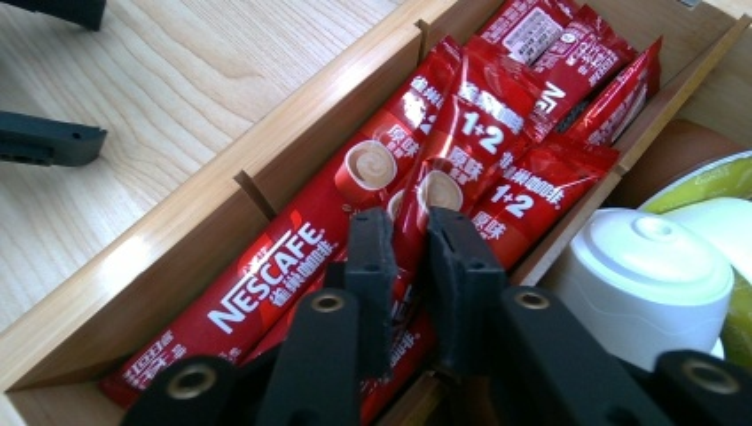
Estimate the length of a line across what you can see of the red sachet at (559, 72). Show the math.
Real size ≈ 2.1 cm
Endpoints: (542, 55), (584, 96)
Apparent size = √((584 − 542)² + (96 − 55)²) = 59 px
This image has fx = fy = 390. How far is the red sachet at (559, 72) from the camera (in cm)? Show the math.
Depth = focal length × real size / apparent size = 390 × 2.1 / 59 = 13.9 cm
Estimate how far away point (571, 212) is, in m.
0.101
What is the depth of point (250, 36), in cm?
20.6
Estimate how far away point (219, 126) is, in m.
0.187
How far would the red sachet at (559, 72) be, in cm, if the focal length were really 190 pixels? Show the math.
Depth = focal length × real size / apparent size = 190 × 2.1 / 59 = 6.8 cm
